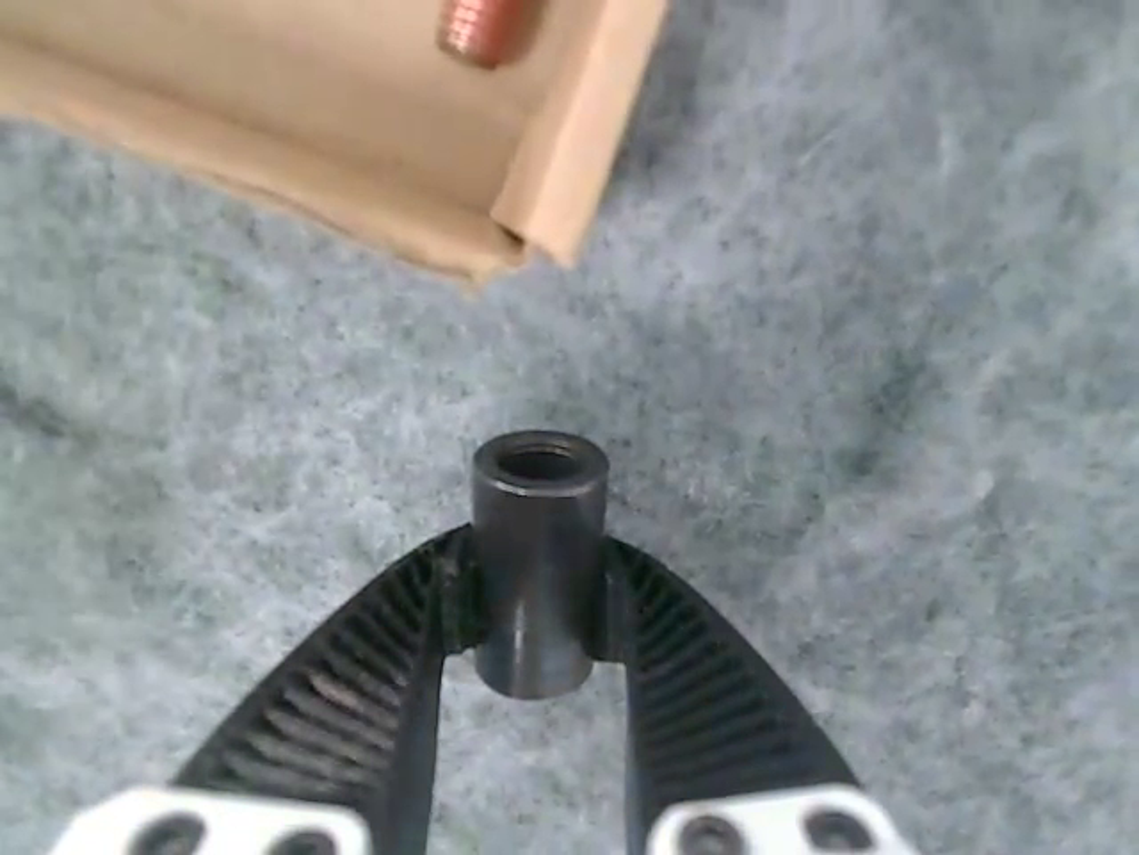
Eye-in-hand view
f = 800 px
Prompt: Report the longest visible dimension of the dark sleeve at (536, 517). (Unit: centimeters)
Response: 3.8 centimeters

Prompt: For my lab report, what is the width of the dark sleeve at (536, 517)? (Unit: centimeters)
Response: 1.7 centimeters

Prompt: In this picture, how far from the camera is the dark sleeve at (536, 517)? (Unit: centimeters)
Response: 10.4 centimeters

